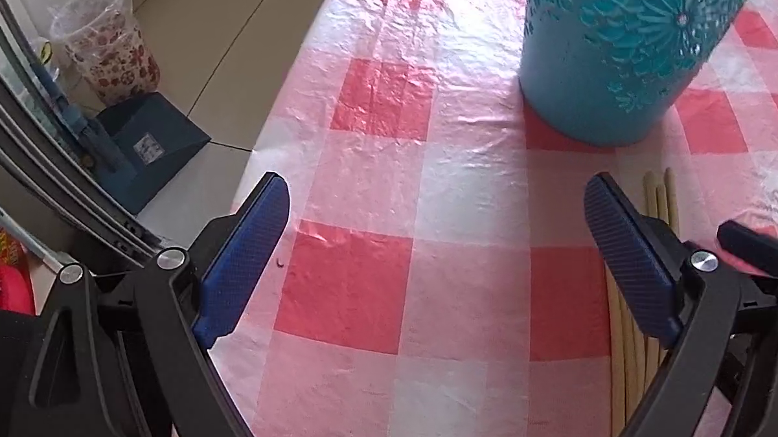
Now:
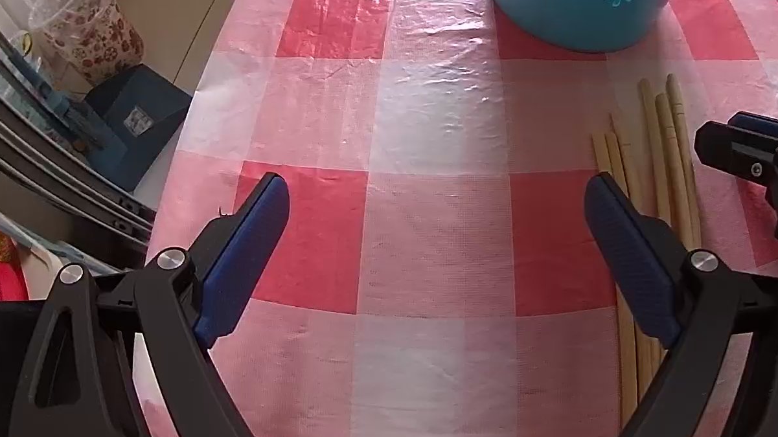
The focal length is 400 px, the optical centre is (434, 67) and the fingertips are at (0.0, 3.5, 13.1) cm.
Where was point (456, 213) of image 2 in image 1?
[484, 276]
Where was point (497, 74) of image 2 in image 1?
[523, 162]
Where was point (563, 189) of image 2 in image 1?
[573, 260]
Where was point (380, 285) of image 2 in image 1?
[419, 332]
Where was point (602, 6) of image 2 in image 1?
[617, 111]
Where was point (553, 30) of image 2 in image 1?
[573, 126]
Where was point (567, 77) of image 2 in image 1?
[582, 167]
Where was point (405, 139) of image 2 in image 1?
[444, 212]
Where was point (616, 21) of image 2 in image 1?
[627, 122]
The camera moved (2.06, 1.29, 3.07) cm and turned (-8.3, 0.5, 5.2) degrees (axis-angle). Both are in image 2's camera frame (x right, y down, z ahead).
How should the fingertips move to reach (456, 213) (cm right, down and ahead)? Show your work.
Same point in image 1: (484, 276)
Lens distortion: too large to triangulate
Estimated depth ≈ 14.3 cm
Right of the camera ≈ 0.8 cm
Down from the camera ≈ 5.5 cm
From the fingertips = (right, down, depth) - fingertips = (0.8, 5.5, 14.3) - (0.0, 3.5, 13.1) = (0.8, 2.0, 1.2) cm
Is that point where the fingertips would close? no
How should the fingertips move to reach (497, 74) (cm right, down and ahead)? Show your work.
Same point in image 1: (523, 162)
Lens distortion: too large to triangulate
Estimated depth ≈ 18.1 cm
Right of the camera = (x - centre x) * depth / focal length = (497 - 434) * 18.1 / 400 = 2.9 cm
Down from the camera = (y - centre y) * depth / focal length = (74 - 67) * 18.1 / 400 = 0.3 cm
From the fingertips = (right, down, depth) - fingertips = (2.9, 0.3, 18.1) - (0.0, 3.5, 13.1) = (2.9, -3.2, 5.0) cm
Is that point where the fingertips would close? no
